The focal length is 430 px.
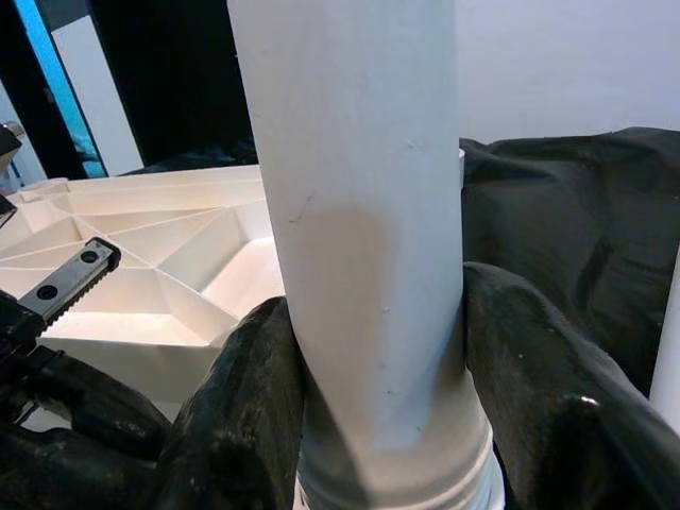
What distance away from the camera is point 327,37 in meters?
0.059

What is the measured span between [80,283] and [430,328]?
0.140m

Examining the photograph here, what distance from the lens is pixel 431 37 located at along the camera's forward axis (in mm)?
63

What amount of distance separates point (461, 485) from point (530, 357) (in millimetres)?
40

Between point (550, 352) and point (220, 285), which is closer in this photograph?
point (550, 352)

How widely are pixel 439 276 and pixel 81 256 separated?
5.81 inches

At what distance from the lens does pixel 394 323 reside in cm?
7.2

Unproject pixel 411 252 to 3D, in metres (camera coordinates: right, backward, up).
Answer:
(0.011, -0.069, 0.000)

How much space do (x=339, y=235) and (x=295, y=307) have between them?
1.8 cm

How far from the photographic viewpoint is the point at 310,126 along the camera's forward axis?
2.51 inches

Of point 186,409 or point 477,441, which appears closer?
point 186,409

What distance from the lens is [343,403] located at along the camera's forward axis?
79mm

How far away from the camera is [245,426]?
60 millimetres

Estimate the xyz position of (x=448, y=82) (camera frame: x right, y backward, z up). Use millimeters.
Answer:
(17, -67, 26)

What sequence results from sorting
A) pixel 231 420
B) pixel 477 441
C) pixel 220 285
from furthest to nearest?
pixel 220 285 → pixel 477 441 → pixel 231 420

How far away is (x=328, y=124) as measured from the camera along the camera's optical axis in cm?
6.3

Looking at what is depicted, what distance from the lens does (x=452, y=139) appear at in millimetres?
70

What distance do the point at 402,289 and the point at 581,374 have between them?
0.028m

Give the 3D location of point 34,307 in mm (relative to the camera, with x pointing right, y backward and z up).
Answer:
(-105, -148, -20)

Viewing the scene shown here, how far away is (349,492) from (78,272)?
13.1 centimetres

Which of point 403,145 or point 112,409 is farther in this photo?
point 112,409

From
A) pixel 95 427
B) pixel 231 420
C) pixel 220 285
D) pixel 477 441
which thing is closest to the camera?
pixel 231 420

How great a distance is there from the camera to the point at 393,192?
0.066 meters
